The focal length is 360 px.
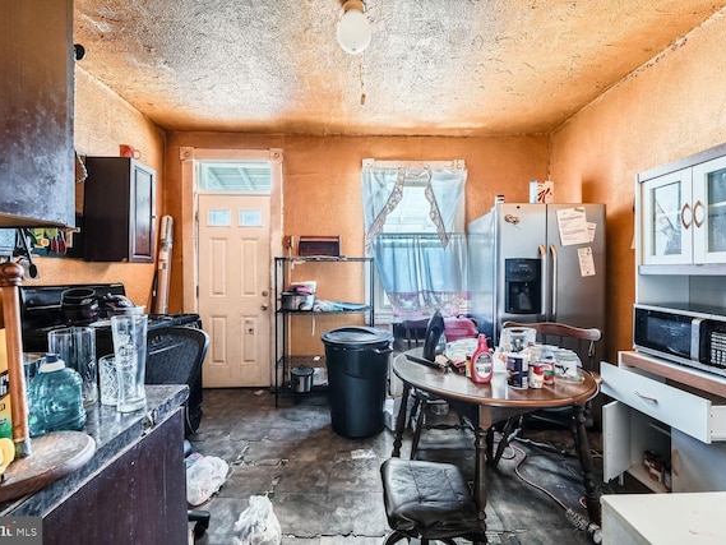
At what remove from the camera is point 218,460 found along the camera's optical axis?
2.24m

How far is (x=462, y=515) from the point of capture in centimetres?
124

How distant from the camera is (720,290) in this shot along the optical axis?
76.5 inches

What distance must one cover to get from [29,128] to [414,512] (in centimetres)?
146

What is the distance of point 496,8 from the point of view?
6.41 ft

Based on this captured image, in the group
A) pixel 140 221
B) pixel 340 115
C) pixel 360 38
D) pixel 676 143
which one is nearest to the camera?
pixel 360 38

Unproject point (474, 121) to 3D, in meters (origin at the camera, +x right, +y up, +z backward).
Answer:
(1.07, 1.45, -3.46)

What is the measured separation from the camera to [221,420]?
302 centimetres

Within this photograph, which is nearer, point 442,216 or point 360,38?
point 360,38

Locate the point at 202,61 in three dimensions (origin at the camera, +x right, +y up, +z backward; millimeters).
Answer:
(-1104, 1444, -2460)

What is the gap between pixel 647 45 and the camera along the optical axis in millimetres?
2293

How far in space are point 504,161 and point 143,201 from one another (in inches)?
135

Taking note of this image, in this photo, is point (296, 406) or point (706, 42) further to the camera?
point (296, 406)

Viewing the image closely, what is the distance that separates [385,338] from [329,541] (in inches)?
53.0

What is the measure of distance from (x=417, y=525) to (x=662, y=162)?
8.72 feet

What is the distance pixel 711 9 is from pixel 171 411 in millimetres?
3217

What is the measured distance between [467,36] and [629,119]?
146 centimetres

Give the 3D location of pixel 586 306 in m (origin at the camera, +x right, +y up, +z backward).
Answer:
(1.73, -0.27, -2.79)

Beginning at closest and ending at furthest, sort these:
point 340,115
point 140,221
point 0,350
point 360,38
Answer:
1. point 0,350
2. point 360,38
3. point 140,221
4. point 340,115

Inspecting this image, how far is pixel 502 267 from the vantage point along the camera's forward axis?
2809 mm

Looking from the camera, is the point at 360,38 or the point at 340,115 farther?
the point at 340,115

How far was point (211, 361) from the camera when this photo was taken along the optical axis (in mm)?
3696

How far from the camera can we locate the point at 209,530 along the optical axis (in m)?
1.74
